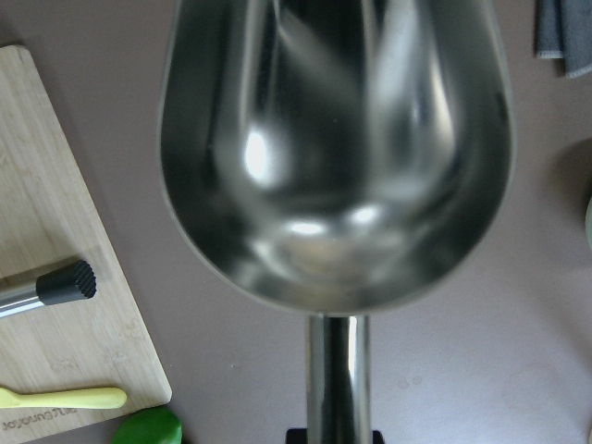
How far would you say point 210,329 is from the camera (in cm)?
40.9

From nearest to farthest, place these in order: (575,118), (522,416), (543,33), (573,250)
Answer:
(543,33)
(575,118)
(573,250)
(522,416)

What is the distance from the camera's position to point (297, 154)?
0.383 feet

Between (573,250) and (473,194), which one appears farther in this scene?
(573,250)

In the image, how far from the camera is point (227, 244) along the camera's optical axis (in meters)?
0.109

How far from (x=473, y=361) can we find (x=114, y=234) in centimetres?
38.6

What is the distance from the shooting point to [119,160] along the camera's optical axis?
0.350 metres

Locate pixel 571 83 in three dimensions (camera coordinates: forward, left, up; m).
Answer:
(0.379, -0.244, 0.122)

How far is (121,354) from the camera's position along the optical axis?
38.7 cm

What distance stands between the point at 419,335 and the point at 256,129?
0.380m

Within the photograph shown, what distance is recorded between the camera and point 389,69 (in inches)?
4.48

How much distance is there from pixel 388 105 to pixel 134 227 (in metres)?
0.304

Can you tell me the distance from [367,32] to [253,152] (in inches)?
1.73

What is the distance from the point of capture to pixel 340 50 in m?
0.117

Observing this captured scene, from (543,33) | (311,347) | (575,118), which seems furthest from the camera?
(575,118)

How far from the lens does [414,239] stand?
0.368 ft

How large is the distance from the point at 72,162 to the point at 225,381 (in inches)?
9.85

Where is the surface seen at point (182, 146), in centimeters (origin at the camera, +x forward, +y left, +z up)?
(11.4, 3.0, 2.0)

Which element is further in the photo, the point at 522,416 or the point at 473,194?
the point at 522,416

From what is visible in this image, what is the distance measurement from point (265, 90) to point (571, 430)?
597 millimetres

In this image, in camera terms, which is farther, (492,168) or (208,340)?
(208,340)

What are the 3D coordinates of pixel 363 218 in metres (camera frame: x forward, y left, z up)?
(0.113, -0.017, 0.001)

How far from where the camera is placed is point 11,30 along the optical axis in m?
0.311
